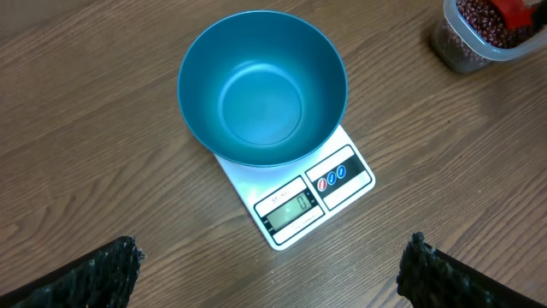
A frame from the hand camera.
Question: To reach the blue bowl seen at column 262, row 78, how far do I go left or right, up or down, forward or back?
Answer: left 15 millimeters, up 6 millimeters and forward 279 millimeters

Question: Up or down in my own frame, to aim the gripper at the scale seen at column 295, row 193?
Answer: down

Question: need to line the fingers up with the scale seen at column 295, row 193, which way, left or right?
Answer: right

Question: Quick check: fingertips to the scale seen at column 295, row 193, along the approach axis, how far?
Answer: about 205 millimeters

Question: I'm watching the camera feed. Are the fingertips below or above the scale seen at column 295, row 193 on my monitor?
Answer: below

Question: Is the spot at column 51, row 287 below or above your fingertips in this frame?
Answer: below

